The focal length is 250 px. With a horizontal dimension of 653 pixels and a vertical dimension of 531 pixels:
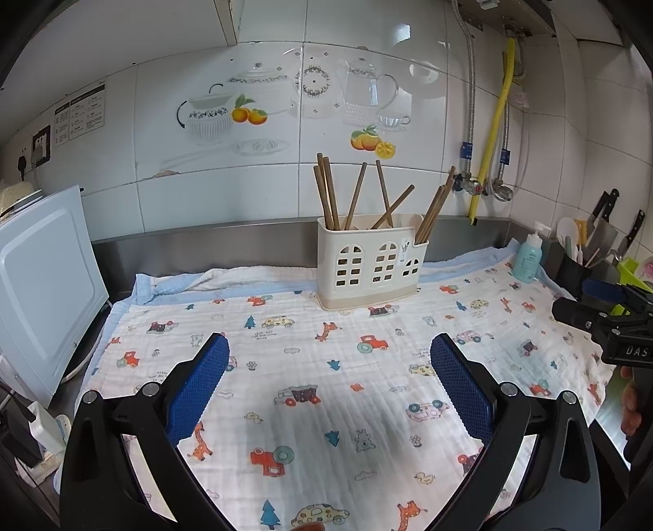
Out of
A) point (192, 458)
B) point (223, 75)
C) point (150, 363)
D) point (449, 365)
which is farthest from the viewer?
point (223, 75)

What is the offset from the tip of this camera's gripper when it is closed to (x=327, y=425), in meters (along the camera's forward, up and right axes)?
(0.102, -0.139, -0.002)

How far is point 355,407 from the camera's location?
256 millimetres

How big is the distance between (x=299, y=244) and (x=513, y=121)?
706 millimetres

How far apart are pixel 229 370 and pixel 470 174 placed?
0.618 m

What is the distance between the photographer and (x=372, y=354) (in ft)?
1.087

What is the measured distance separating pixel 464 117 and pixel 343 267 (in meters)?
0.479

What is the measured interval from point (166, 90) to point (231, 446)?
555 millimetres

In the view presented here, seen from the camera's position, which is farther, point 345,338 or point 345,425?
point 345,338

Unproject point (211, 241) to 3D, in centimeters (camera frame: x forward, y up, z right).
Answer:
(44.3, 4.3, -22.5)

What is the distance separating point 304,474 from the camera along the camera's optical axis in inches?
7.03

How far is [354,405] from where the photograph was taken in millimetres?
257

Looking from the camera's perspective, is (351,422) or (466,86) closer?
(351,422)

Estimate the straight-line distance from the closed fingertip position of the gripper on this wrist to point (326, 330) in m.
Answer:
0.251

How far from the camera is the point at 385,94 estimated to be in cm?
41.5

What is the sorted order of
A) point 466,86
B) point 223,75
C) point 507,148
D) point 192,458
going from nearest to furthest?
1. point 192,458
2. point 223,75
3. point 466,86
4. point 507,148

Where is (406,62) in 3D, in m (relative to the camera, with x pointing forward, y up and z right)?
(0.386, 0.426, 0.163)

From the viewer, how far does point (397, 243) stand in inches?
15.30

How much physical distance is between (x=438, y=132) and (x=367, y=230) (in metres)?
0.336

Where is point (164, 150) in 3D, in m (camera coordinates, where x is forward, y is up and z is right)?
(0.359, 0.211, -0.307)

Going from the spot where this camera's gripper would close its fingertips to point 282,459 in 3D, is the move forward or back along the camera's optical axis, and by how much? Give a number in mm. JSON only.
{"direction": "forward", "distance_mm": 60}

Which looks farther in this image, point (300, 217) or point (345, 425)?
point (300, 217)

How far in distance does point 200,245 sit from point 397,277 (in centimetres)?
37.2

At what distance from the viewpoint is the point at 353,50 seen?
0.357m

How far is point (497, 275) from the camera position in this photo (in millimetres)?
540

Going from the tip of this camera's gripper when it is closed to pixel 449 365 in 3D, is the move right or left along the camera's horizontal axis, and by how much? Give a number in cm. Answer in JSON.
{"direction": "right", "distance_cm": 4.9}

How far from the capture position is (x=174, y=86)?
12.06 inches
